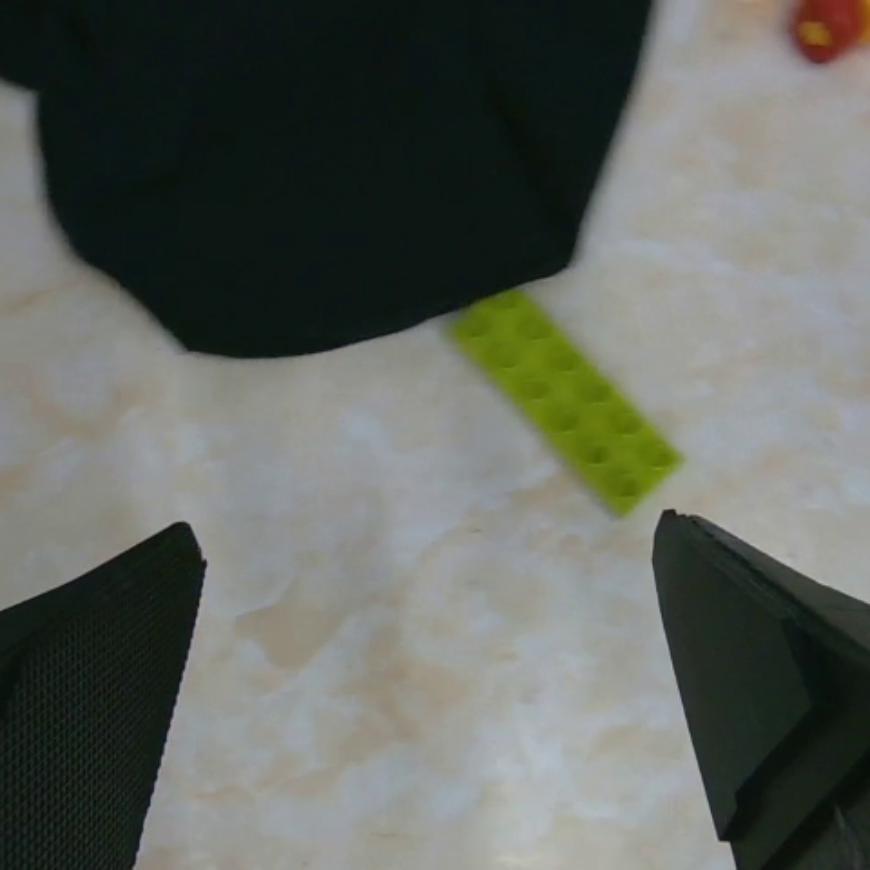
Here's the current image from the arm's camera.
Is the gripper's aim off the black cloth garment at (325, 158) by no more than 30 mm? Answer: No
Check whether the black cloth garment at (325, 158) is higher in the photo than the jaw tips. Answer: Yes
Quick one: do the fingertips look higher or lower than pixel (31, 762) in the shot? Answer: Higher
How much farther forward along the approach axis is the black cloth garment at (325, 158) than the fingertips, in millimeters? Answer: 170 mm
